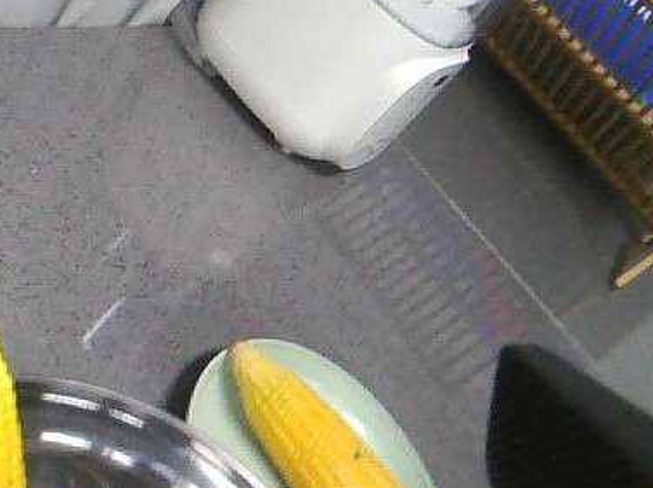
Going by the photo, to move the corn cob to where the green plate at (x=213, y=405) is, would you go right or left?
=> left
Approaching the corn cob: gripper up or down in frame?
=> down
